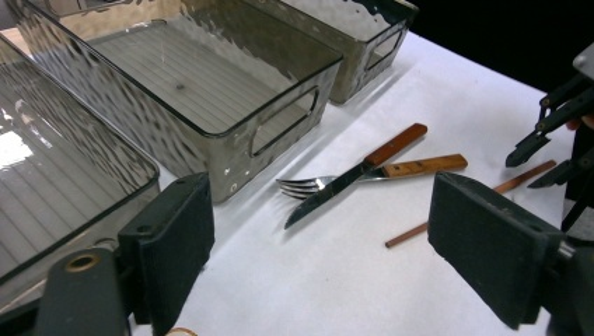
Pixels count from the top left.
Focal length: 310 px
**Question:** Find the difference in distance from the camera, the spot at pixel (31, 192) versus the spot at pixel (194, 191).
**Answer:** Approximately 126 mm.

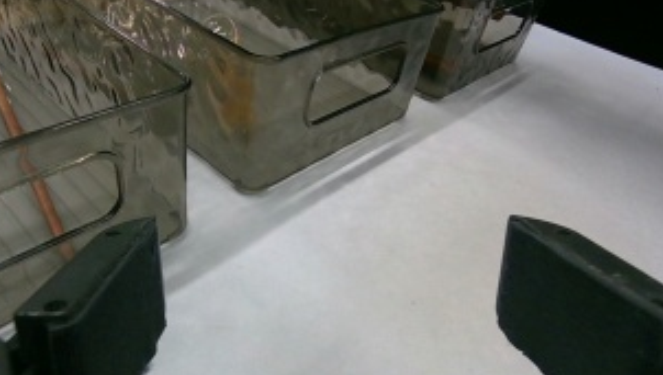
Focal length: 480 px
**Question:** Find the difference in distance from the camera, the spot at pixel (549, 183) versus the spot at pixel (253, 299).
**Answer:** Approximately 112 mm.

